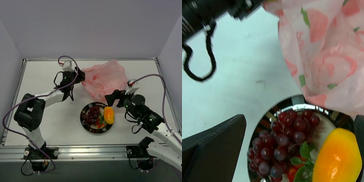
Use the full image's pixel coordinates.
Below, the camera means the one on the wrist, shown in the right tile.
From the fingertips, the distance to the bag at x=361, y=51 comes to 25.9cm.
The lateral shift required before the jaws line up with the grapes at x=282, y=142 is 2.6cm to the left.
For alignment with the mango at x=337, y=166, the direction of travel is right.
